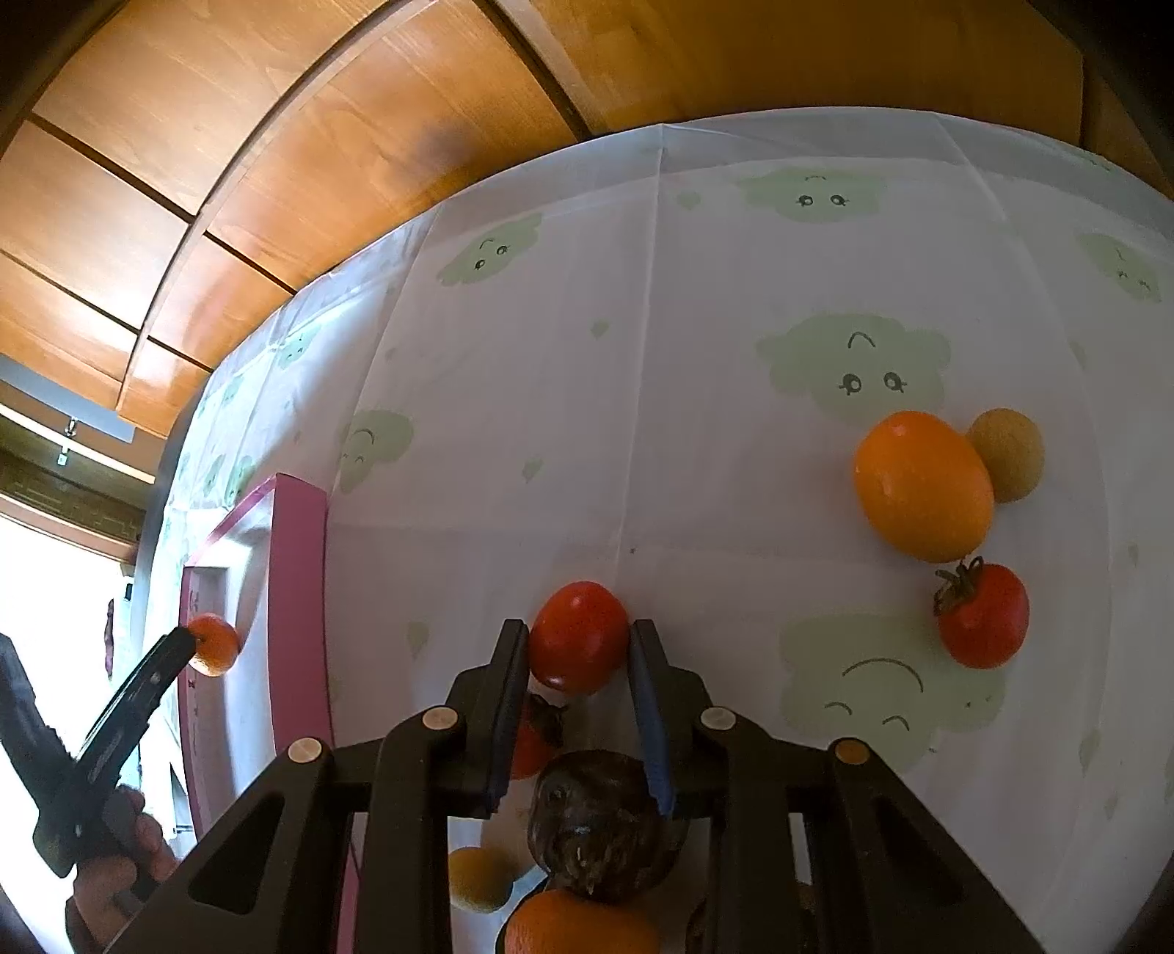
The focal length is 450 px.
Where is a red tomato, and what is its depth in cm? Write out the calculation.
Position in the image: (577, 624)
Edge pixels: (543, 686), (614, 594)
Apparent size = sqrt((614 - 543)**2 + (686 - 594)**2) = 116 px
Actual size ~ 3.0 cm
Distance = focal length * actual size / apparent size = 450 * 3.0 / 116 = 11.6 cm
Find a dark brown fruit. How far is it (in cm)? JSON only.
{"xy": [599, 826], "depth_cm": 8.8}
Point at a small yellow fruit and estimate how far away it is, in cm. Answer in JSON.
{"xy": [479, 878], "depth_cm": 10.0}
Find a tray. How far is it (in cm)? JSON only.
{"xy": [298, 588], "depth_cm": 17.1}
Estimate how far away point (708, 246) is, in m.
0.149
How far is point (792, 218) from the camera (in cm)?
13.6
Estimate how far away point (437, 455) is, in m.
0.176
